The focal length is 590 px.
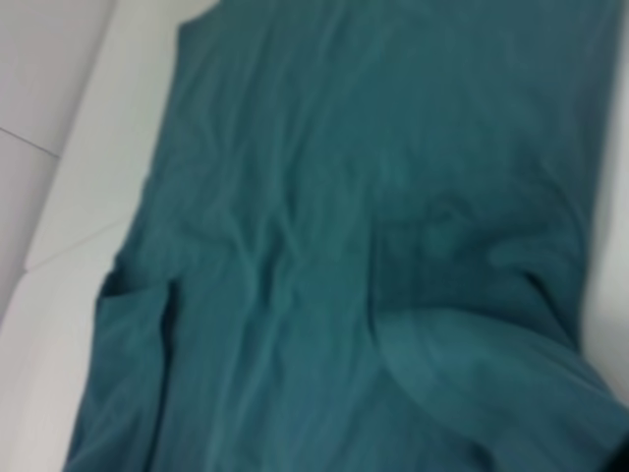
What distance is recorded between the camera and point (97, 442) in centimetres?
48.7

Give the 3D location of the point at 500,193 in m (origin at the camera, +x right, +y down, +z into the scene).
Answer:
(0.095, -0.024, 0.316)

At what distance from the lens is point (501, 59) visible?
0.358 metres

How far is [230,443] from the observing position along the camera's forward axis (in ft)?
1.281

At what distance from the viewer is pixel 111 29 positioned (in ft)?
3.581

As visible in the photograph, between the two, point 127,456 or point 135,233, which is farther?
point 135,233

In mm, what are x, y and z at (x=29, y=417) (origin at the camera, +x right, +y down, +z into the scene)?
(-317, 195, 656)

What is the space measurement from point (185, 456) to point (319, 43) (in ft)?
1.159

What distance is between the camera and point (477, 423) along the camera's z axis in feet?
0.886

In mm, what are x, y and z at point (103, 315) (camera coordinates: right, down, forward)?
(-206, 73, 570)

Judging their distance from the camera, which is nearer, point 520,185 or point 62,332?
point 520,185

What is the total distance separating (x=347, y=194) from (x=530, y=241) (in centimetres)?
15.0

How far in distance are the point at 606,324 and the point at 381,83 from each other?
0.245m

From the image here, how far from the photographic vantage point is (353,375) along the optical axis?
1.118 feet

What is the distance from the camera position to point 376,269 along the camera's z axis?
0.359 meters

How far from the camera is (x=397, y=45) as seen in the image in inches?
17.37

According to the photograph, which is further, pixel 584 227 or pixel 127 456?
pixel 127 456

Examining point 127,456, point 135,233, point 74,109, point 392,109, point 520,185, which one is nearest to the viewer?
point 520,185

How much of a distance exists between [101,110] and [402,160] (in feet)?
2.259

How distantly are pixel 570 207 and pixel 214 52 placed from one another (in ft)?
1.677

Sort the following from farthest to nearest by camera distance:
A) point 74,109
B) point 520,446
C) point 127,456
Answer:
point 74,109
point 127,456
point 520,446

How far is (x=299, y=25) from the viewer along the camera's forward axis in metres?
0.567

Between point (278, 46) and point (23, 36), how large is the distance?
2.103ft
